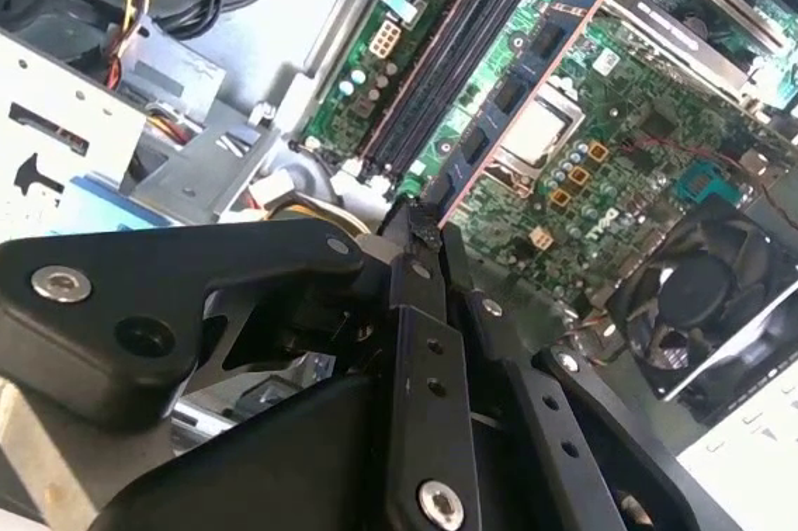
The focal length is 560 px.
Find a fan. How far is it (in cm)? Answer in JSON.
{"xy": [700, 299], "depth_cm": 28.9}
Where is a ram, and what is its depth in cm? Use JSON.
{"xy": [517, 89], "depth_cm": 16.0}
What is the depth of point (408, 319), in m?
0.096
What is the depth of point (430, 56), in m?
0.323
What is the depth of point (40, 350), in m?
0.063
